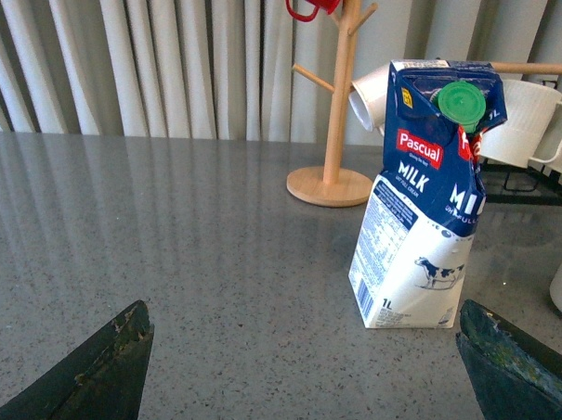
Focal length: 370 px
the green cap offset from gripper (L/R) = 11 cm right
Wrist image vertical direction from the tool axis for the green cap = Up
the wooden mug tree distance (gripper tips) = 45 cm
